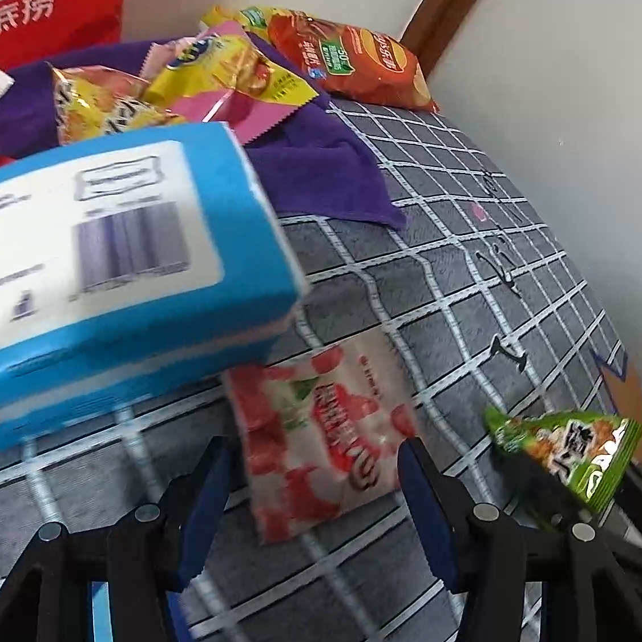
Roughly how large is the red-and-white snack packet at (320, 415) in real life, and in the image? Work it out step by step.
Real span ≈ 6.0 cm
Endpoints: (305, 360), (347, 511)
Apparent span = √((347 − 305)² + (511 − 360)²) = 157 px
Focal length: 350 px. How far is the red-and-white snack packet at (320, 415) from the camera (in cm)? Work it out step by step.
Depth = focal length × real span ÷ apparent span = 350 × 6.0 ÷ 157 = 13.4 cm
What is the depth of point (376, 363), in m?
0.150
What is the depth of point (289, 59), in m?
0.224
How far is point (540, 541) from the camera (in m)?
0.064
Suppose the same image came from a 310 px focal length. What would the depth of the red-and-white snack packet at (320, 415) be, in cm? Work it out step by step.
Depth = focal length × real span ÷ apparent span = 310 × 6.0 ÷ 157 = 11.8 cm
